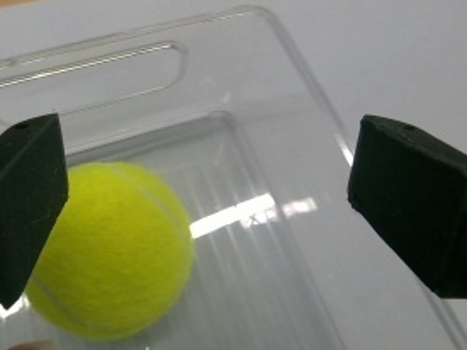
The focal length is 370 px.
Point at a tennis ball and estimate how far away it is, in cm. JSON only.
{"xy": [111, 274], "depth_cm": 11.9}
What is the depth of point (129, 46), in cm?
23.5
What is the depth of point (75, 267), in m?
0.119
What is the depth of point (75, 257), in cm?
11.9
